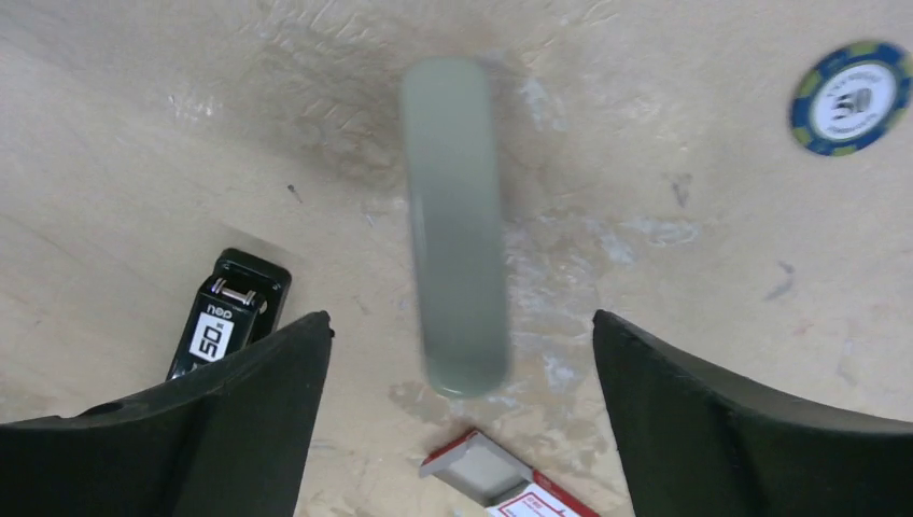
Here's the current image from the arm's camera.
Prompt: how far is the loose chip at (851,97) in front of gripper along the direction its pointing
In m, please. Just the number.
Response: 0.076

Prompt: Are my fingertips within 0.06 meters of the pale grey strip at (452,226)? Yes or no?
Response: Yes.

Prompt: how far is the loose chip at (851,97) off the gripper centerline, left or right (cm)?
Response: 14.2 right

